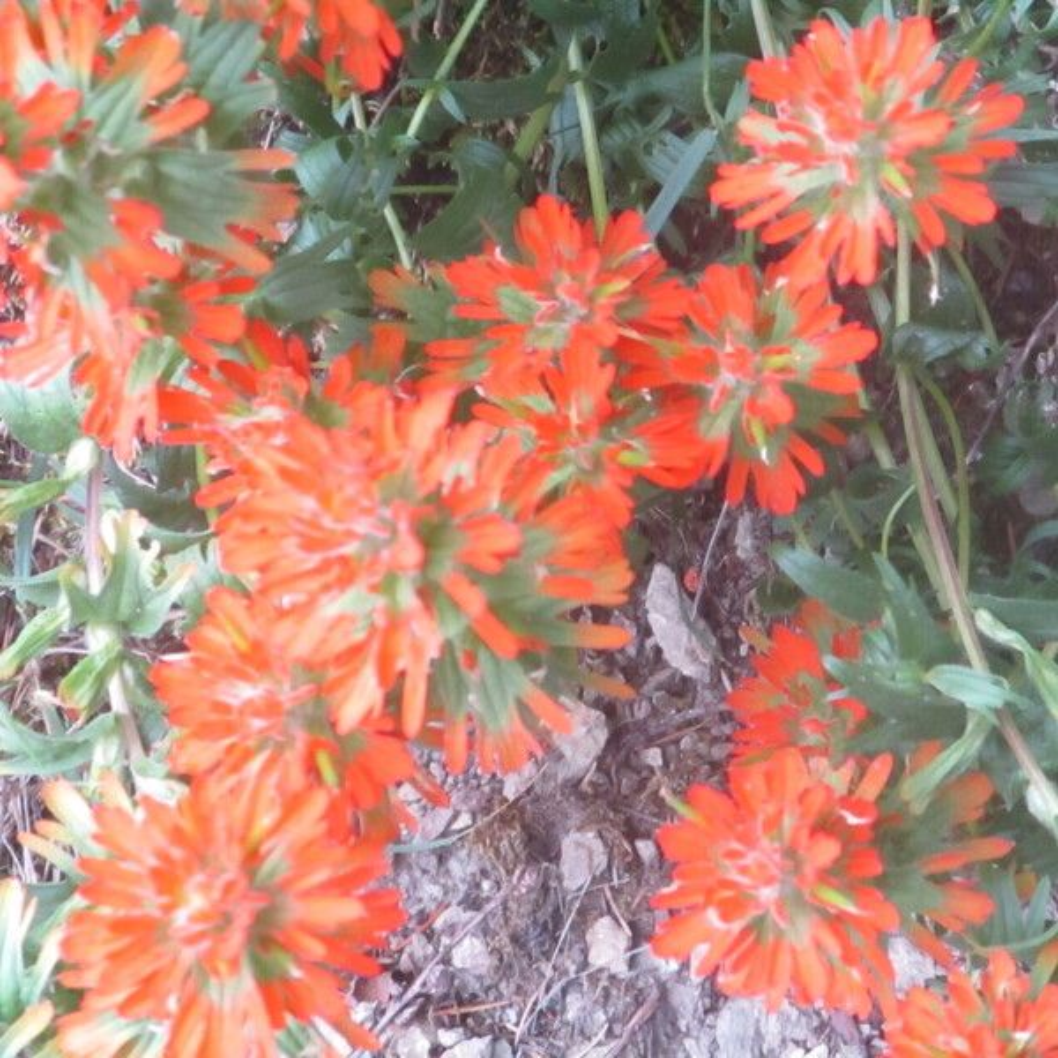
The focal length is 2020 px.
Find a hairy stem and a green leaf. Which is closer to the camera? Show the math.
Hairy stem: at (97, 632), depth ≈ 38.8 cm
Green leaf: at (224, 73), depth ≈ 33.3 cm
Comparison: 33.3 < 38.8
Closer to the camera: green leaf
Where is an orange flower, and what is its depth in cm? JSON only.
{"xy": [404, 556], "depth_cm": 30.3}
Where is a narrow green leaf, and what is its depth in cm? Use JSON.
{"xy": [831, 584], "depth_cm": 38.1}
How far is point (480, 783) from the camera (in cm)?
50.3
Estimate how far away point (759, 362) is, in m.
0.370
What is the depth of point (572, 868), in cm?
49.8
